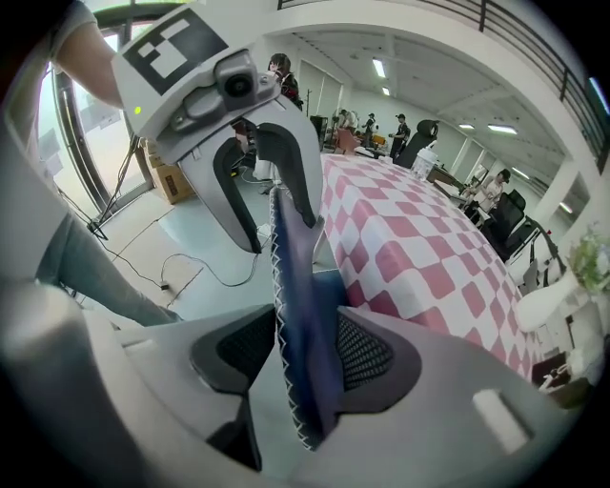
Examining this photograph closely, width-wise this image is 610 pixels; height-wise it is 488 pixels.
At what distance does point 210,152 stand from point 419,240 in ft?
1.22

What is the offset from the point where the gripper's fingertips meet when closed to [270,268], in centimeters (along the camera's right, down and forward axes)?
(-23.2, 16.0, 89.7)

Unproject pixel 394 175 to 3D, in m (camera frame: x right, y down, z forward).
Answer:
(0.378, -0.262, 0.512)

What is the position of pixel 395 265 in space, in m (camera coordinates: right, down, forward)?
(0.164, 0.048, 0.229)

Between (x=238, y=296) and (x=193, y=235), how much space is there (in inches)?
29.02

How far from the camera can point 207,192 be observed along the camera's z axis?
89 millimetres

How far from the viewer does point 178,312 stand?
2.182 ft

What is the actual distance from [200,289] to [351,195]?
1025 millimetres

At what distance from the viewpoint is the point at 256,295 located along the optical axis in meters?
0.85

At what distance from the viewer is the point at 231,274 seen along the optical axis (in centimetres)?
91.8

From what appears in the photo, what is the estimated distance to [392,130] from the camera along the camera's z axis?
3958 mm

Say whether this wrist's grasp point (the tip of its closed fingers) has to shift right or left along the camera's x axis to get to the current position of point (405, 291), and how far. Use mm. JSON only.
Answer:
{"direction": "right", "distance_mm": 178}

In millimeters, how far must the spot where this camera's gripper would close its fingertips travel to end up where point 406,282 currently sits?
205

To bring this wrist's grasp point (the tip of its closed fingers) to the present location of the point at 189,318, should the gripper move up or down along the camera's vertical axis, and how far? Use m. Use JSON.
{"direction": "down", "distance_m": 0.429}

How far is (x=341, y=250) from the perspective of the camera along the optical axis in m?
0.45

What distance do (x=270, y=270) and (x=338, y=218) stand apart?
70.6cm

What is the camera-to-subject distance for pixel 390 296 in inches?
9.25

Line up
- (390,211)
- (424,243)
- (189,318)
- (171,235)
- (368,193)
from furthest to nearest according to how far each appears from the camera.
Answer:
(171,235) → (189,318) → (368,193) → (390,211) → (424,243)

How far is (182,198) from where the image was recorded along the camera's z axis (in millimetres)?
1396

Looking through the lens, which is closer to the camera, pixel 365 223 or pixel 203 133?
pixel 203 133

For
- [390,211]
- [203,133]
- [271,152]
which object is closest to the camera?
[203,133]

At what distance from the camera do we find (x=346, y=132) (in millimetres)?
3514

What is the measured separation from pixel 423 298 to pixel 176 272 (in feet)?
4.30

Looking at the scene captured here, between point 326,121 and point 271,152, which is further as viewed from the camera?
point 326,121

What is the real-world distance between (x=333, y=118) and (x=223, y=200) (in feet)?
18.30

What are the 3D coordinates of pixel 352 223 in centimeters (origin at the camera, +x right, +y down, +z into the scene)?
(13.0, -4.1, 37.0)
